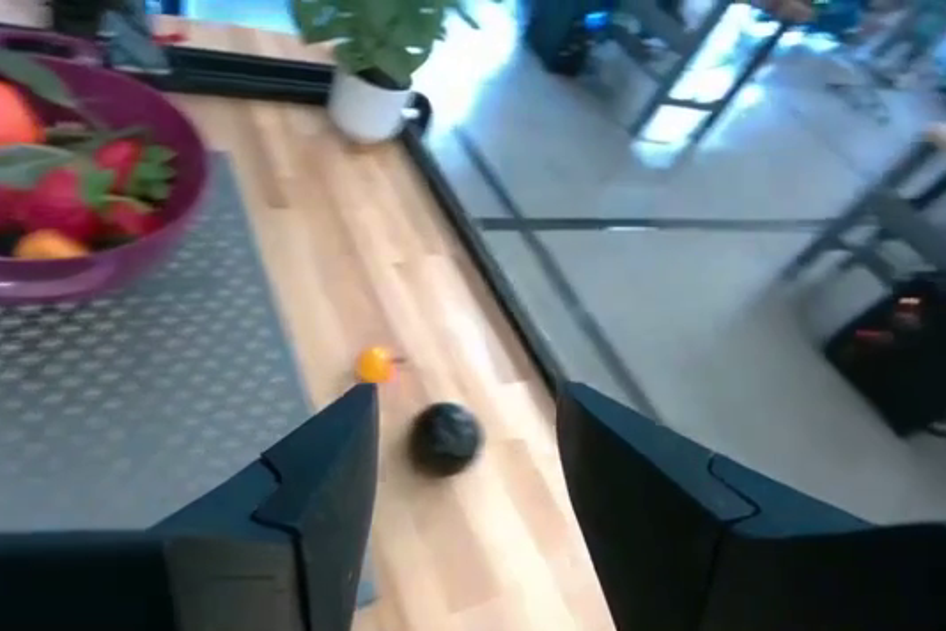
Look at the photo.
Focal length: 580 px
> Which of the green leaf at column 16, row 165 or the small orange fruit at column 376, row 360 survives longer if the picture is cropped downward from its top?
A. the green leaf B. the small orange fruit
B. the small orange fruit
> Which arrow key, right or left, moves a cursor on this image from the green leaf toward the small orange fruit at column 376, row 360?
A. left B. right
B. right
> If this photo were turned upside down, which would then appear lower in it: the small orange fruit at column 376, row 360 or the green leaf?
A. the small orange fruit B. the green leaf
B. the green leaf
> To stack the small orange fruit at column 376, row 360 on top of the green leaf, which way across the picture must the small orange fruit at column 376, row 360 be moved, left or right?
A. right B. left
B. left
> Which of the green leaf or the small orange fruit at column 376, row 360 could the wrist camera touch with a shorter straight move?
A. the green leaf B. the small orange fruit
A. the green leaf
> Would the small orange fruit at column 376, row 360 need a longer hook than the green leaf to pull it in to the camera?
A. no B. yes
B. yes
